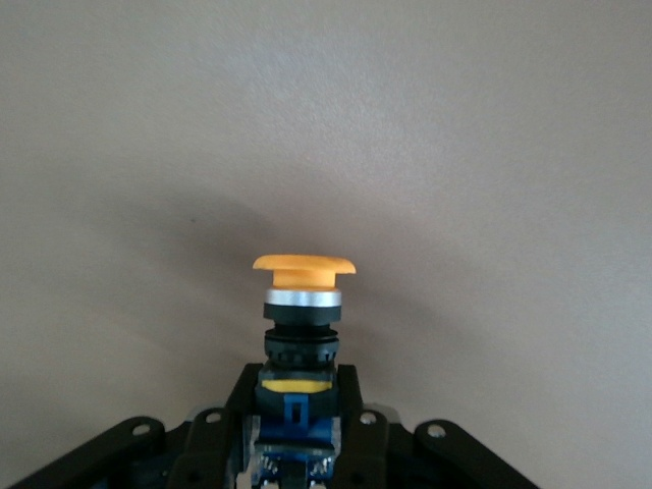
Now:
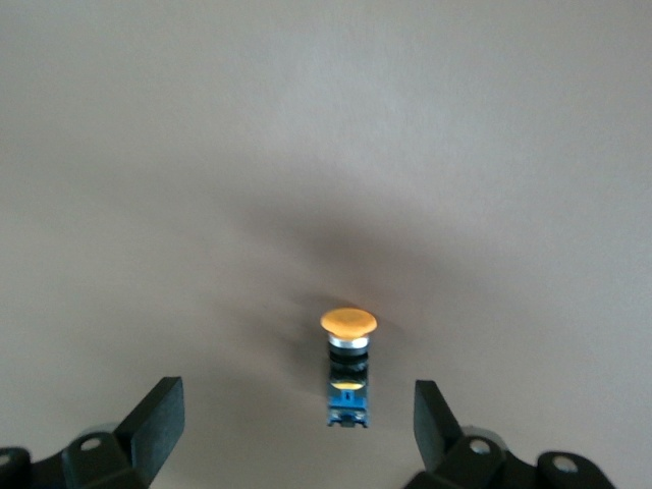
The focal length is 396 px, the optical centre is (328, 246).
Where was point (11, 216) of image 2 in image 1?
out of view
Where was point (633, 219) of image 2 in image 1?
out of view
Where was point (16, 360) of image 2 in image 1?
out of view
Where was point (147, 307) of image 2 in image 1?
out of view
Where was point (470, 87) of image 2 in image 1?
out of view
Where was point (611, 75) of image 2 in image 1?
out of view
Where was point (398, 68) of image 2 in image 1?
out of view
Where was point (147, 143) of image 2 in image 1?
out of view
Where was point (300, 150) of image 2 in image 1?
out of view
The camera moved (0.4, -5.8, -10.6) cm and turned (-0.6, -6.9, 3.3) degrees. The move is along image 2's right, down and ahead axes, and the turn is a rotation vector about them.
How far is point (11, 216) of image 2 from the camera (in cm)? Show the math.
In image 1: out of view, so can't triangulate
Depth by eye ≈ 30.5 cm
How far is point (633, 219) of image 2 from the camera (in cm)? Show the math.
In image 1: out of view, so can't triangulate
Depth by eye ≈ 26.1 cm
